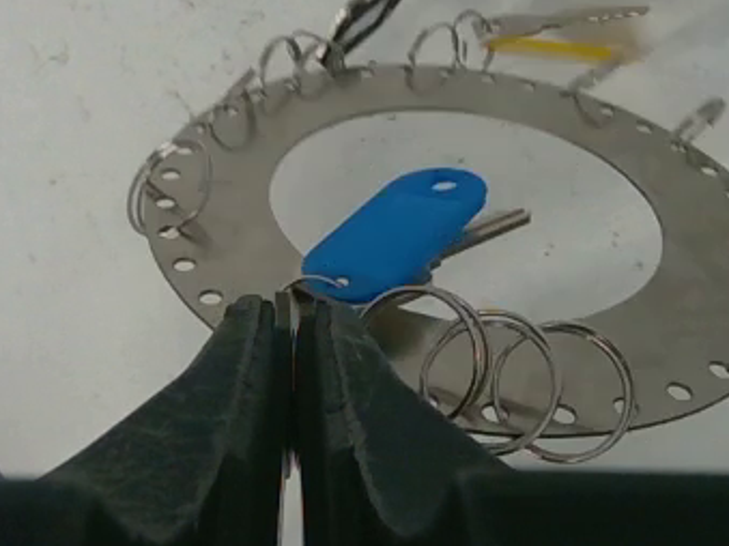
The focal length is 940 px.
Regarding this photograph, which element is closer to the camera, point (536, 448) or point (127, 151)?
point (536, 448)

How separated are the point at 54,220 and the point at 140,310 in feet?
0.25

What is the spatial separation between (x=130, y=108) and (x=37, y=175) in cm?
10.4

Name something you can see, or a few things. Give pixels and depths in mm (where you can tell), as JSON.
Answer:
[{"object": "blue-headed key", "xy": [396, 235], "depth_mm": 177}, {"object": "yellow-headed key", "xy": [570, 50], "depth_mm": 308}, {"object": "keyring", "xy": [727, 233]}]

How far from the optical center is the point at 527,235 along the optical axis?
0.34m

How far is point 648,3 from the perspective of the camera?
0.942 feet

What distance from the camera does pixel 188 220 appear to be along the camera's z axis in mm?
189

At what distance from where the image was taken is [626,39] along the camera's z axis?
0.30 metres

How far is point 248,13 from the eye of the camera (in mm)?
379

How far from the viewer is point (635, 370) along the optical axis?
0.18m

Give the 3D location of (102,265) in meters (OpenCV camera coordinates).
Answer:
(-0.149, -0.005, 0.524)

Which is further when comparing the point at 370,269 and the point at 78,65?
the point at 78,65

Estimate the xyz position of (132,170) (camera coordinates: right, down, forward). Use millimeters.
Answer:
(-119, -52, 469)

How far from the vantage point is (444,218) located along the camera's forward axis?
181mm

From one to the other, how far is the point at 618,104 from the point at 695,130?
2.5cm

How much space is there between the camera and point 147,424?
3.56 inches

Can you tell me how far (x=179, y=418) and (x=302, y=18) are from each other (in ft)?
0.97

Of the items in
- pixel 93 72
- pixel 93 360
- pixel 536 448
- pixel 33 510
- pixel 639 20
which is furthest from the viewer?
pixel 93 360
